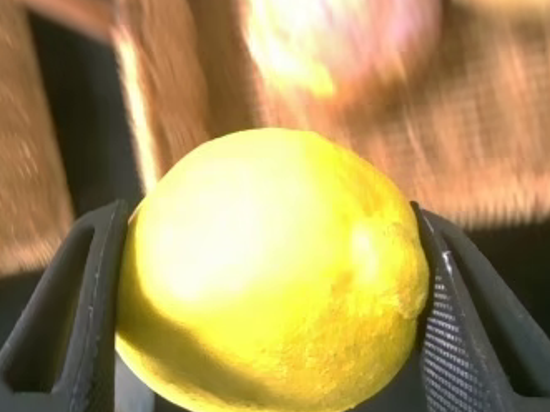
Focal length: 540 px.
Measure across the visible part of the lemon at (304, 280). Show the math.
True size: about 6.1 cm
Opposite edges: (123, 262), (425, 293)
Apparent size = sqrt((425 - 123)^2 + (293 - 262)^2) = 304 px
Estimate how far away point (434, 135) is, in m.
0.23
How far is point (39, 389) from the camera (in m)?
0.09
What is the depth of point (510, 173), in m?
0.22
